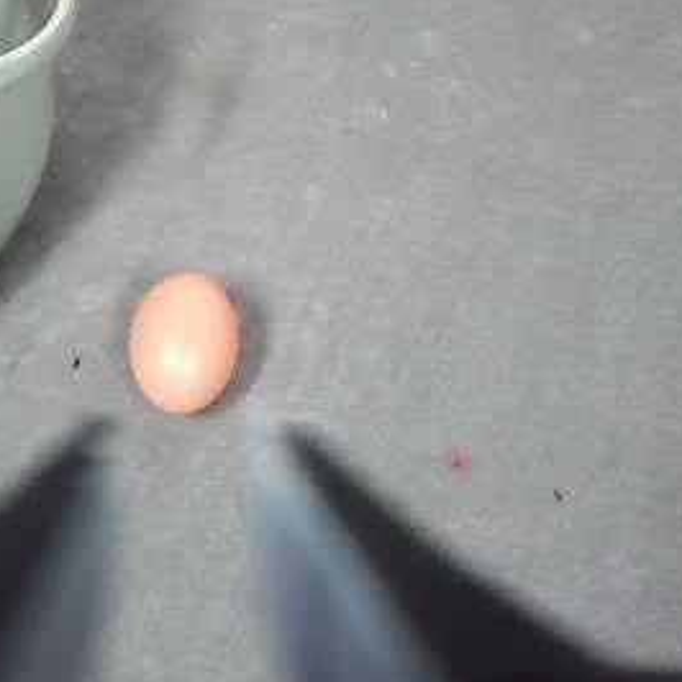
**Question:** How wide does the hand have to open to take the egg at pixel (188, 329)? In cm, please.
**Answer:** 4.2cm wide.

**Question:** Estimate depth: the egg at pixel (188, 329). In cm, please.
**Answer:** 43.6cm, roughly.

